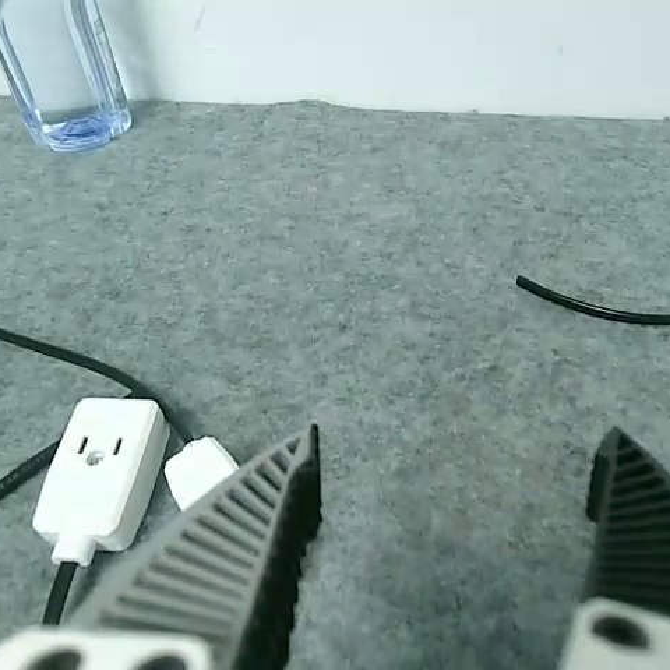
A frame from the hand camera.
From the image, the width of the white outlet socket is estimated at 34 mm.
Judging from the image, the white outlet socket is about 57 mm long.
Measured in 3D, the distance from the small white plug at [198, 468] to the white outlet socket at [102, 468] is 37 mm.
